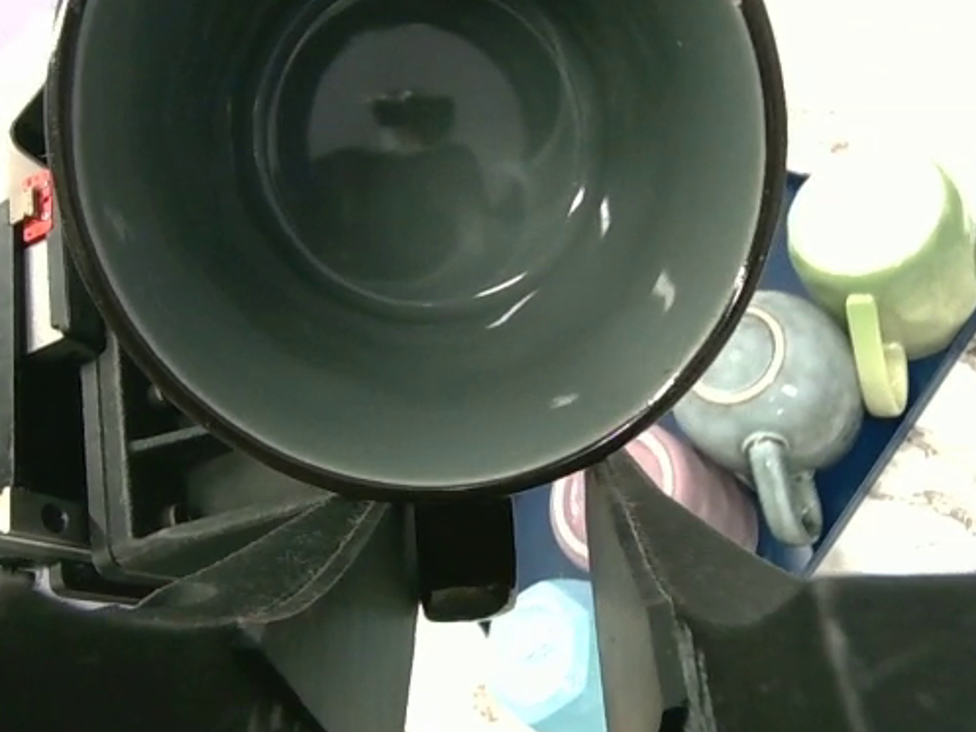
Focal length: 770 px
What's the range from the camera to the dark blue tray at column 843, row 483?
=> 40.8 cm
What's the range from the camera to the pale green mug?
=> 35.7 cm
Relative to the gripper, how far over to the left or right is the pale green mug?
=> Right 17.1 cm
